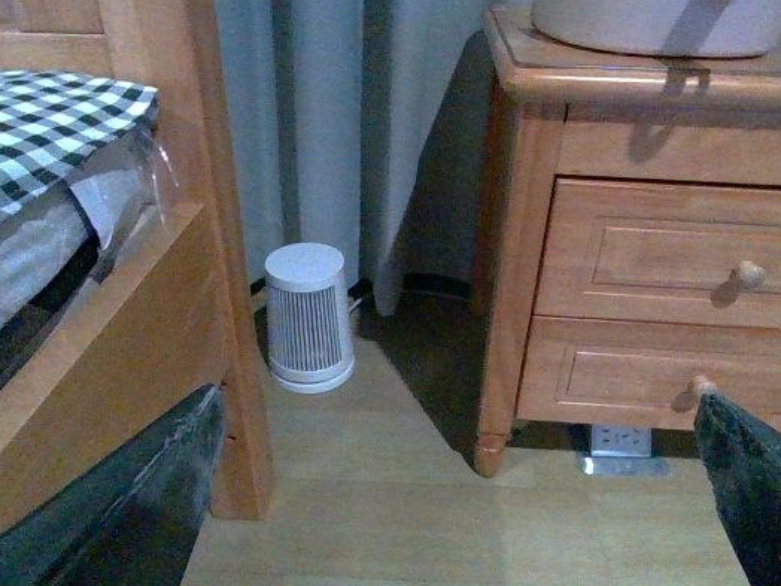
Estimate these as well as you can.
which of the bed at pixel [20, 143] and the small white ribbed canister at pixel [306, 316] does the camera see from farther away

The small white ribbed canister.

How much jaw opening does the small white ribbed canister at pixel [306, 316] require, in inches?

~4.7 inches.

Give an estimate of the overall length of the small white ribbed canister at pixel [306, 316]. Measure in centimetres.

~22.4 centimetres.

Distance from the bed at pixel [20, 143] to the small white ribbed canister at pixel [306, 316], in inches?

~21.5 inches.

